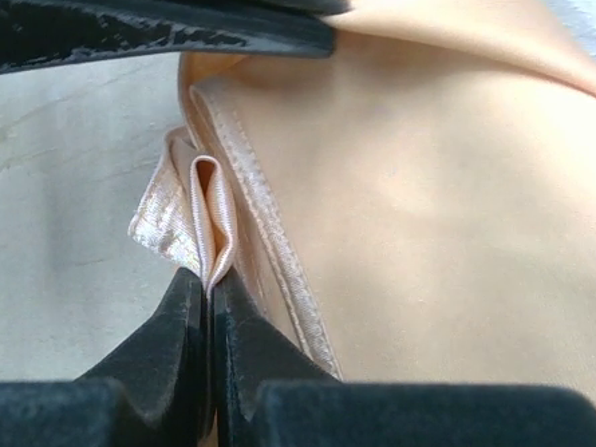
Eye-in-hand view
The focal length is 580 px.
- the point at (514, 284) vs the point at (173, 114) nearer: point at (514, 284)
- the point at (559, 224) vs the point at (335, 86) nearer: point at (559, 224)
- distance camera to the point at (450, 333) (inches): 5.0
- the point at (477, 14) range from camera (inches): 5.1
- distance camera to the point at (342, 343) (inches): 5.5
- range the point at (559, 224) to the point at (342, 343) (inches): 2.1
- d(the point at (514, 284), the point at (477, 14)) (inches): 2.2
